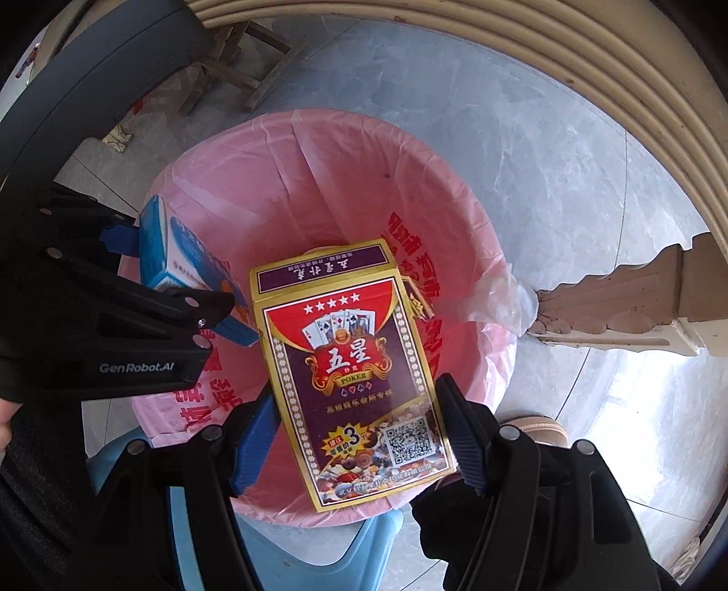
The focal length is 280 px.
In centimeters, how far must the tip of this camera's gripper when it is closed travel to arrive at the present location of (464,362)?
5.3

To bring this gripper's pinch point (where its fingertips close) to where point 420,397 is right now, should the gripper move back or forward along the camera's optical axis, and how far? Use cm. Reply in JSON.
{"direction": "back", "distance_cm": 3.0}

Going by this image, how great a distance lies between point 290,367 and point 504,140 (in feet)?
1.749

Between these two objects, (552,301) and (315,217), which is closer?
(315,217)

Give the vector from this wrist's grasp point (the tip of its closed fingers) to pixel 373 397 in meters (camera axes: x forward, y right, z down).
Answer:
(-0.031, 0.004, -0.004)

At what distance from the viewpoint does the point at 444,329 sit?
0.182 metres

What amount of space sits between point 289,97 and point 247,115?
3.90 inches

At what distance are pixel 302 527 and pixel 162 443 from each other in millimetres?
107

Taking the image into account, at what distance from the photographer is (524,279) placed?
1.242 ft

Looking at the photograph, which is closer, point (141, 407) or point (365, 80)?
point (141, 407)

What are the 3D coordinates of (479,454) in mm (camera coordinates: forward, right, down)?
(67, 34, 42)

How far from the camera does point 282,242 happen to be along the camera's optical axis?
302mm

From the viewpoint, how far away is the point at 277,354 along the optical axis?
99 millimetres

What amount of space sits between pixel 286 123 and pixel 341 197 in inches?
3.36

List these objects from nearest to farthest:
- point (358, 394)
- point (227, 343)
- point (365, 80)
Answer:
point (358, 394) < point (227, 343) < point (365, 80)

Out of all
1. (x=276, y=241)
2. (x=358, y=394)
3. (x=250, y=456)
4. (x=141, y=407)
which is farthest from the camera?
(x=276, y=241)

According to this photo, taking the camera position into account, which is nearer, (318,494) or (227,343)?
(318,494)

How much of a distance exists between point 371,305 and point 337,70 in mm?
633

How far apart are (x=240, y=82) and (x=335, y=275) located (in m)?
0.667

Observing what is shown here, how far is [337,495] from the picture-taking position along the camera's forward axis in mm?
89

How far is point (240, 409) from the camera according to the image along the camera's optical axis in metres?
0.086

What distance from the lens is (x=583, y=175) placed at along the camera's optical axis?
37.5 centimetres

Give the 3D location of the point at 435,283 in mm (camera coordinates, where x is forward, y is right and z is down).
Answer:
(204, 56, -18)

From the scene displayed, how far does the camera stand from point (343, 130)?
0.143m

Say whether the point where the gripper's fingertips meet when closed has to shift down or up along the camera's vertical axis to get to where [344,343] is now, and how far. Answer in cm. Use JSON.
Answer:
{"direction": "up", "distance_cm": 2.3}

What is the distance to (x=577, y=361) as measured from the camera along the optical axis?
14.05 inches

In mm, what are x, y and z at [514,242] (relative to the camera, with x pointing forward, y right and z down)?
(385, 243, -103)
